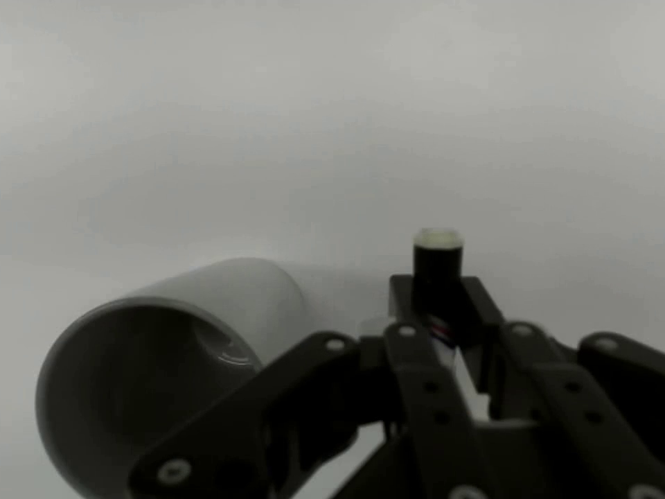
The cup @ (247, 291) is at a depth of 21.6 cm.
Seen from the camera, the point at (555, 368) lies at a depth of 10.3 cm.
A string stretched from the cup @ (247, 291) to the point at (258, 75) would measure 12.8 cm.
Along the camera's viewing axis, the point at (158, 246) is 29.7 cm out.
